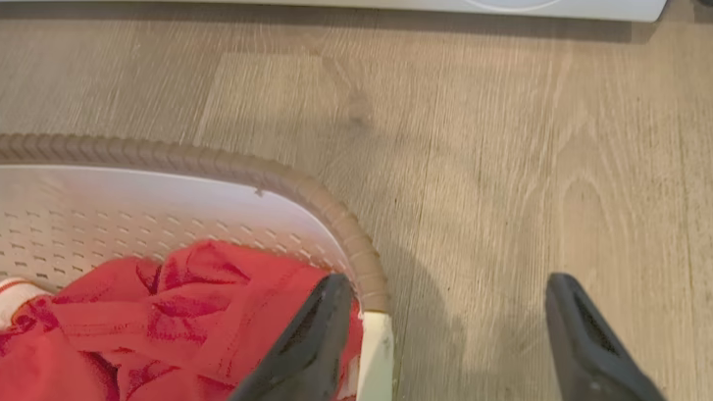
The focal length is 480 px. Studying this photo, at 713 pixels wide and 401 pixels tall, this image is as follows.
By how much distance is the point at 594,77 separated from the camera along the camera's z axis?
35.1 cm

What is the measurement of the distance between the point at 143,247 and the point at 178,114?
0.164m

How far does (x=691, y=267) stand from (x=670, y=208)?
0.141 feet

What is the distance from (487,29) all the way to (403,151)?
127 millimetres

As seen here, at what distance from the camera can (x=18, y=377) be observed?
0.285 m

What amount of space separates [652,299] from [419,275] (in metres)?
0.153

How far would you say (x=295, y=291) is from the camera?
23.8 cm

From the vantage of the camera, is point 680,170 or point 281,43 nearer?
point 680,170

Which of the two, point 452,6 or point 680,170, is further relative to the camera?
point 452,6

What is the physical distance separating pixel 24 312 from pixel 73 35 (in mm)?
277

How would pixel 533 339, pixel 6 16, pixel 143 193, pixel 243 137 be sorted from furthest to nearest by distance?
1. pixel 6 16
2. pixel 243 137
3. pixel 533 339
4. pixel 143 193

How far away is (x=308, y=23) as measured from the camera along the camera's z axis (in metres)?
0.425

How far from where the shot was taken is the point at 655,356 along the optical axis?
0.890 ft

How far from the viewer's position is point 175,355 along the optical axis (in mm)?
253

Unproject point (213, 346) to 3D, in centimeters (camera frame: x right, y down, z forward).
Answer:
(-6.7, 6.9, 24.2)

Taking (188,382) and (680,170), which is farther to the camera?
(680,170)

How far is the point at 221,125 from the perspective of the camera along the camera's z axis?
40.4cm

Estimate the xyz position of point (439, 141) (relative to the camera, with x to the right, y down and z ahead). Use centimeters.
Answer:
(6.2, -4.4, 36.0)

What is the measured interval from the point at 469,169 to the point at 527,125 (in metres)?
0.057

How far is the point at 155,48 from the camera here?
449mm

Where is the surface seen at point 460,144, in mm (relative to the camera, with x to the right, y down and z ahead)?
(77, -42, 356)

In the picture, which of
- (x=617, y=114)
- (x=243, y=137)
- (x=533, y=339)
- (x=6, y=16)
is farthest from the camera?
(x=6, y=16)

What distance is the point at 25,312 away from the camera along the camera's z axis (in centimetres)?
30.8
